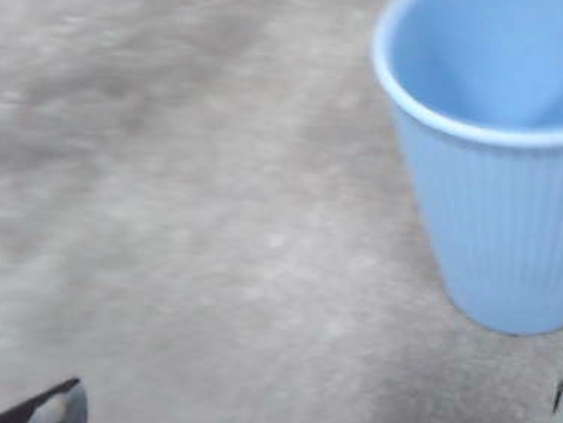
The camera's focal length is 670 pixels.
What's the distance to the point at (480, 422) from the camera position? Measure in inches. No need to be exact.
8 in

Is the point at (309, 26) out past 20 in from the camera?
no

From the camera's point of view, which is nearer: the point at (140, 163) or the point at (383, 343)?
the point at (383, 343)

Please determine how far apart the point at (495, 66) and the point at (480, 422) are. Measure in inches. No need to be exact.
5 in

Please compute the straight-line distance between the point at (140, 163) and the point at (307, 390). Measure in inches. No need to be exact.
6 in

